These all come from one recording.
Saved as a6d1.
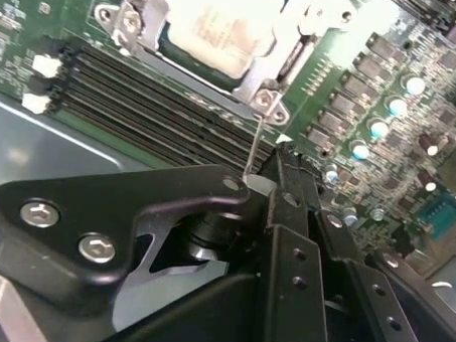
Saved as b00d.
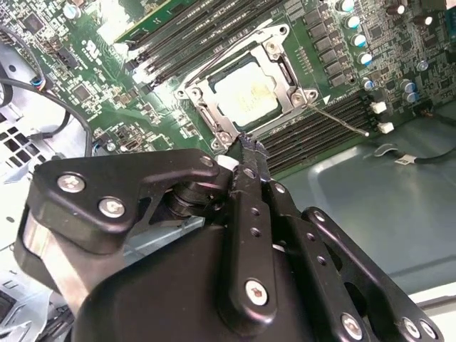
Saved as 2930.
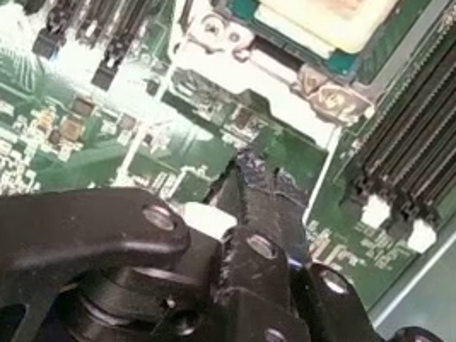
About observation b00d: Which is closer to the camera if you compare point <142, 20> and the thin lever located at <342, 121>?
point <142, 20>
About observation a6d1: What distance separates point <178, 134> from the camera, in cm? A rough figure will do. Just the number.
21
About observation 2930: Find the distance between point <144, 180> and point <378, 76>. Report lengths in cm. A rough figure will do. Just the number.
9
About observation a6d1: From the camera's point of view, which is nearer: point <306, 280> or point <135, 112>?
point <306, 280>
